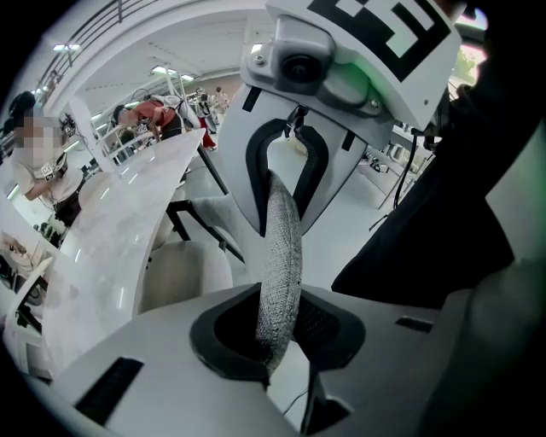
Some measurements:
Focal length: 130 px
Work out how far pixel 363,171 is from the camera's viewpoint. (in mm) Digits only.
1383

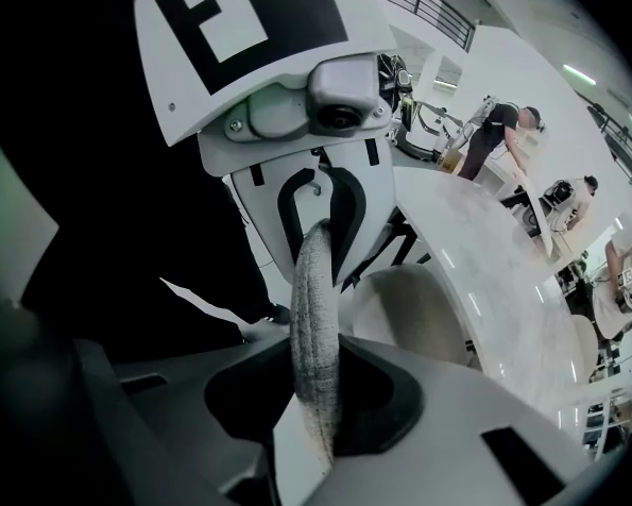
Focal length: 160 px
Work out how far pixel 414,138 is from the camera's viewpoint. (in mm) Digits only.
2408

